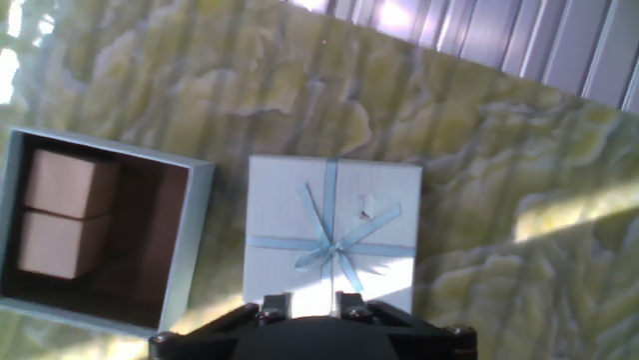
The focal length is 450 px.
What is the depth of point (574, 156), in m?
0.401
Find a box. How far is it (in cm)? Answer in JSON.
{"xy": [333, 209], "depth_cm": 36.9}
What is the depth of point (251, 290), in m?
0.378
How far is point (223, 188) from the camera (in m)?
0.403
